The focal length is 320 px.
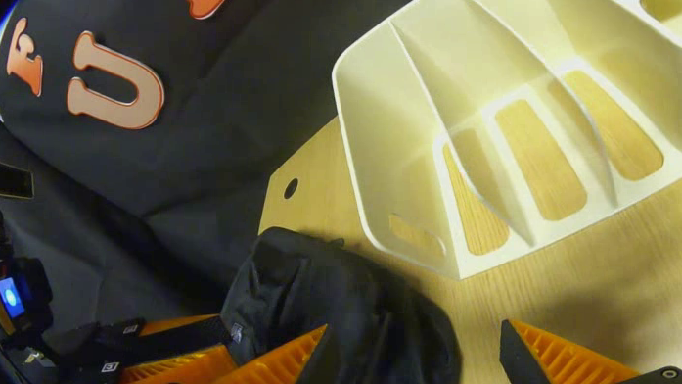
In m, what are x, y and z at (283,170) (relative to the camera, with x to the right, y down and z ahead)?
(-0.153, -0.062, 0.818)

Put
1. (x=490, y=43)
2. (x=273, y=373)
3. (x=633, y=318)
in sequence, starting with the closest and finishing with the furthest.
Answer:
(x=273, y=373)
(x=633, y=318)
(x=490, y=43)

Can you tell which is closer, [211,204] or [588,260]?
[588,260]

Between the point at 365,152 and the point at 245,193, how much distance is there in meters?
0.774

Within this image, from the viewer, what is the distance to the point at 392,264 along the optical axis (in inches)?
13.81

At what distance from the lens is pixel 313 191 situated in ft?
2.016

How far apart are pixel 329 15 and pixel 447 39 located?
0.962 feet

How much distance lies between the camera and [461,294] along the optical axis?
26.1cm

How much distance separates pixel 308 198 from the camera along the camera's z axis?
2.027 ft

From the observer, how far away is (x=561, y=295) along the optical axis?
0.187m

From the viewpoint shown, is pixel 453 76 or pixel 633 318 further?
pixel 453 76

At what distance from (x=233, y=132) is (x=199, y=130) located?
0.090m

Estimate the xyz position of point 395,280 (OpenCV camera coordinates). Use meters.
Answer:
(0.056, 0.106, 0.319)

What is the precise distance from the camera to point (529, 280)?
215 millimetres

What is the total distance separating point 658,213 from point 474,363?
0.688 feet

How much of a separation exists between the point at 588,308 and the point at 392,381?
0.606 feet

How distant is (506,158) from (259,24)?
0.477m

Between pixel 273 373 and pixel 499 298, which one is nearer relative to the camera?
pixel 273 373

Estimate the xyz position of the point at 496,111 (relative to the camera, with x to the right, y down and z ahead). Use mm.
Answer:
(179, -112, 330)

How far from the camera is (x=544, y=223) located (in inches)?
8.92

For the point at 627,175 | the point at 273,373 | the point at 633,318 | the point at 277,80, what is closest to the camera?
the point at 273,373

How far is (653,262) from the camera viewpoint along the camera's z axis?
135 millimetres

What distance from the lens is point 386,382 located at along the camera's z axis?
0.240 m
